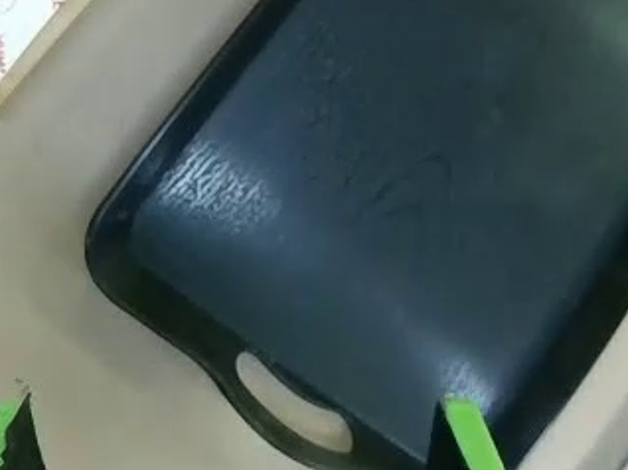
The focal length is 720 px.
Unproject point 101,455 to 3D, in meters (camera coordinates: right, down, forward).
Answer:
(-0.108, 0.115, 0.348)

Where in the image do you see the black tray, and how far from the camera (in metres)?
[437,125], 0.374 metres

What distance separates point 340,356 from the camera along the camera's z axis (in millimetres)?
378

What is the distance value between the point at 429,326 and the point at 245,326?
0.345ft

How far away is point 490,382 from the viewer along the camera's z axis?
0.417 metres

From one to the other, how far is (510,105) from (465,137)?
35mm

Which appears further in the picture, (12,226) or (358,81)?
(358,81)

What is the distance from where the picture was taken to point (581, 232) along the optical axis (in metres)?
0.422

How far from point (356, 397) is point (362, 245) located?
8.4cm

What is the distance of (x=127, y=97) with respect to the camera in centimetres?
32.2

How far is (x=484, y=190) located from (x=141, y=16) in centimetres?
20.5

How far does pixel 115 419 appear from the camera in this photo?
0.347 meters

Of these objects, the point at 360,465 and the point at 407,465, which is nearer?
the point at 360,465

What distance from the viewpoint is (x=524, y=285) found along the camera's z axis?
0.413m

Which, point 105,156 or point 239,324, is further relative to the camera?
point 239,324

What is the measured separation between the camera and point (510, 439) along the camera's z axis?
0.416 meters

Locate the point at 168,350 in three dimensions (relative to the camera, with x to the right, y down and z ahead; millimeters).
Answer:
(-72, 58, 351)

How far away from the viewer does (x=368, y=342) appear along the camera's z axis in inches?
15.04
